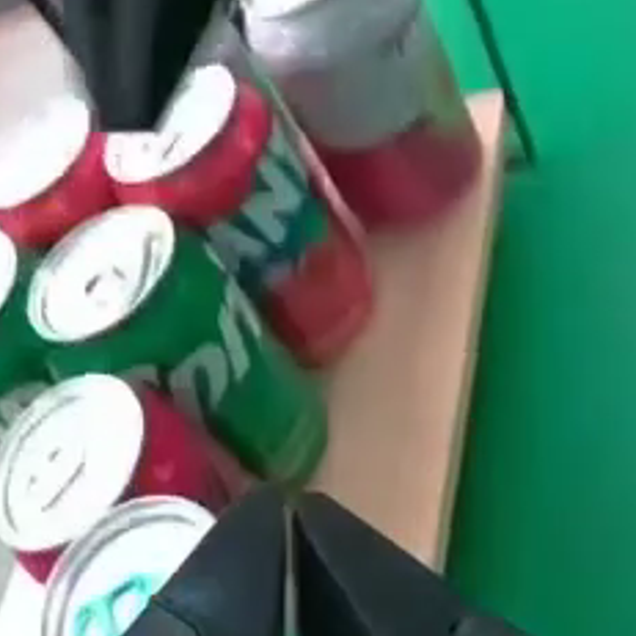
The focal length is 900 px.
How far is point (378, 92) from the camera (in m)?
0.330
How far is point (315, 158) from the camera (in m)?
0.357
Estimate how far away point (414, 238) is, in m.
0.387
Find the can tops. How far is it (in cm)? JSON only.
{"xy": [114, 282], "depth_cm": 27.3}
